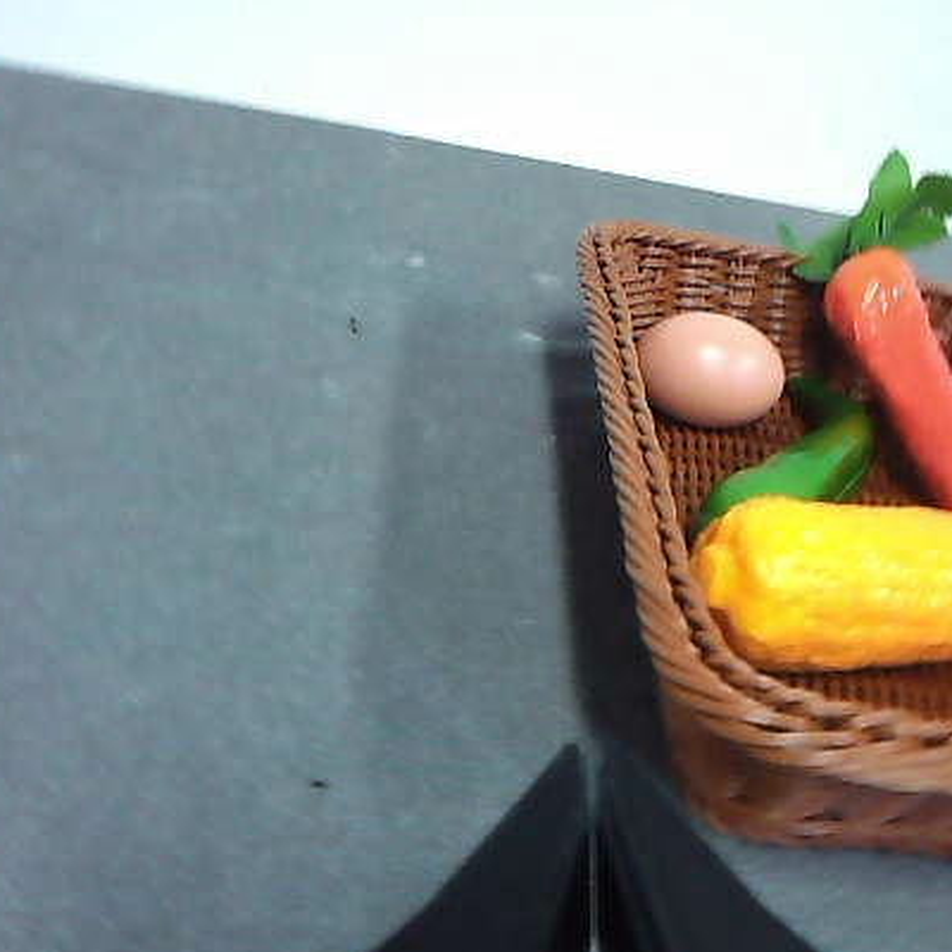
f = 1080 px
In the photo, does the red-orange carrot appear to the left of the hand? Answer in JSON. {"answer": false}
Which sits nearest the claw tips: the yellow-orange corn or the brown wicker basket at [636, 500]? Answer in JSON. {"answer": "brown wicker basket"}
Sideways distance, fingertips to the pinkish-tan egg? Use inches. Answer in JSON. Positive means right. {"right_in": 1.7}
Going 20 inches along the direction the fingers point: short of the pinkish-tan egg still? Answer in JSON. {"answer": false}
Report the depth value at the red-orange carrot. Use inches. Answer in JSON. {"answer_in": 16.5}
